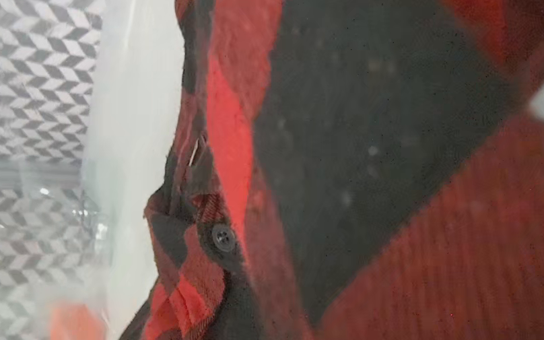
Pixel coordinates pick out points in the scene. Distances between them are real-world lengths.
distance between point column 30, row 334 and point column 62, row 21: 459 millimetres
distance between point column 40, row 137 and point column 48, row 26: 230 millimetres
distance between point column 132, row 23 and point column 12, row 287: 492 millimetres
